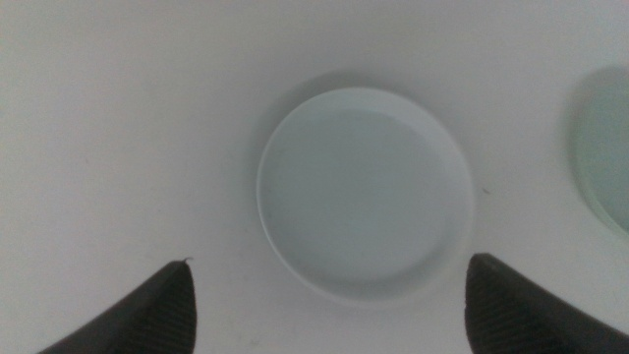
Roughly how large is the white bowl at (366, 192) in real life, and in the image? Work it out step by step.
Physical size ≈ 18.7 cm
Edge pixels: (302, 102), (424, 285)
Size in pixels = sqrt((424 - 302)^2 + (285 - 102)^2) = 220 px
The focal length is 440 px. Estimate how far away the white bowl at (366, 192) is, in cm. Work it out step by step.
Distance from the camera = focal length * physical size / size in pixels = 440 * 18.7 / 220 = 37.4 cm
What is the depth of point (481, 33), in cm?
45.5
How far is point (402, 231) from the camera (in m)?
0.380
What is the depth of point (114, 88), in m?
0.363
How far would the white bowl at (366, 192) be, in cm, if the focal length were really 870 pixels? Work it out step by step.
Distance from the camera = focal length * physical size / size in pixels = 870 * 18.7 / 220 = 74.0 cm
